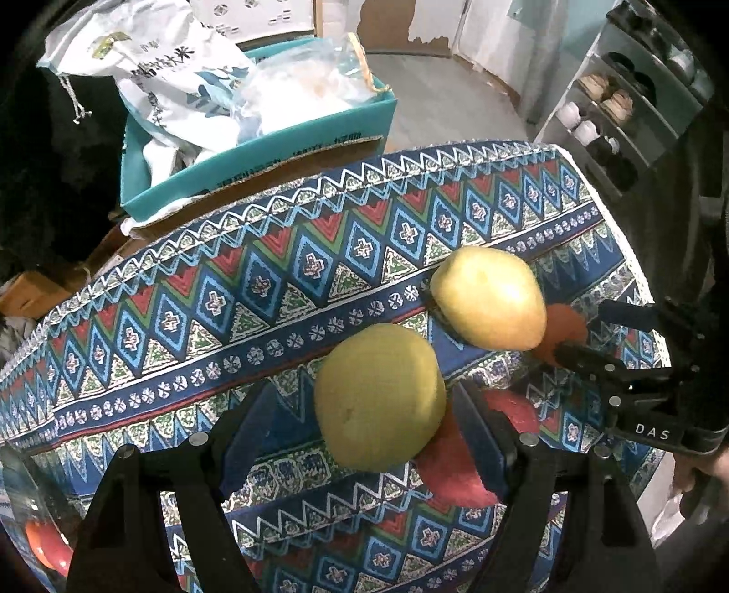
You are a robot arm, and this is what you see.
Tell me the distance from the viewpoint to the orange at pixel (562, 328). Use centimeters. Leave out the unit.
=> 16
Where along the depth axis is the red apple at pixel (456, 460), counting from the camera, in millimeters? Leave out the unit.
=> 115
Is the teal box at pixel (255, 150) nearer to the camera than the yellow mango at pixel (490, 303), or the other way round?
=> yellow mango
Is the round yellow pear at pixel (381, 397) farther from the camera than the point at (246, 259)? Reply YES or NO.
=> NO
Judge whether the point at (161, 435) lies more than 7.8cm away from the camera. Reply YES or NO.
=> YES
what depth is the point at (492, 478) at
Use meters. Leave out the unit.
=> 0.07
